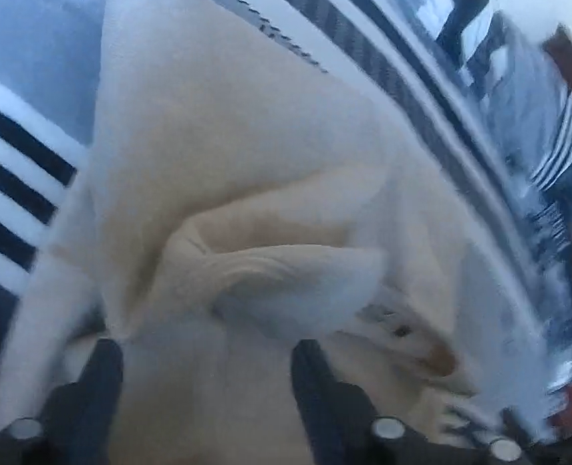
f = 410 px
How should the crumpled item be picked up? Pinch a raised fold and lift gently.
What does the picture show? A crumpled cream cloth item lies on blue, white and black striped fabric, with dark gripper fingers at the bottom edge.
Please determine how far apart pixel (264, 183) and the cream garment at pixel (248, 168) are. Around 13 mm.
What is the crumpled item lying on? Striped fabric, possibly bedding.
